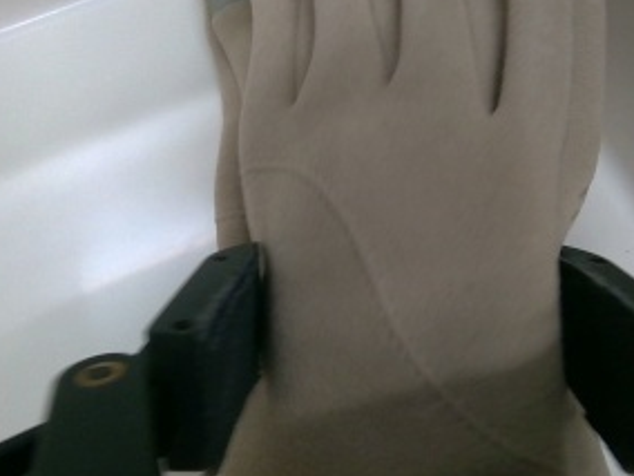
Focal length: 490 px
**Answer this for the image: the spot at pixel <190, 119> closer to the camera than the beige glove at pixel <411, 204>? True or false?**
False.

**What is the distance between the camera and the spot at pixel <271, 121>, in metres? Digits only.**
0.101

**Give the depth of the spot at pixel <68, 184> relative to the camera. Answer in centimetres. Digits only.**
15.0

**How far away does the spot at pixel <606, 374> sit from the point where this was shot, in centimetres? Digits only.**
7.4

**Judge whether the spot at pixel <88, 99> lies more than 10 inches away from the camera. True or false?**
False.

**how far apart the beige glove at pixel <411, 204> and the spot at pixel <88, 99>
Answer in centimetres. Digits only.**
11.6

